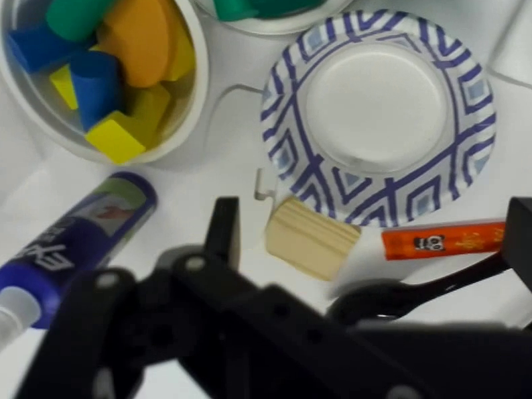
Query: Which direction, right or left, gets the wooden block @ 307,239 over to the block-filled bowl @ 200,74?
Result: Left.
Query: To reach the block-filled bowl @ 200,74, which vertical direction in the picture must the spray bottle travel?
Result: Up.
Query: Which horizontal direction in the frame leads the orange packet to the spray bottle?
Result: Left.
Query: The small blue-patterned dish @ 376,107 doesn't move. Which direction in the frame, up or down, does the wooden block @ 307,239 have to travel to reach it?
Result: Up.
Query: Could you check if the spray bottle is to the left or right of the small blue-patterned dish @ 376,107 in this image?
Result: Left.
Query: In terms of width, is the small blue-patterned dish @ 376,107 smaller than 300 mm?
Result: Yep.
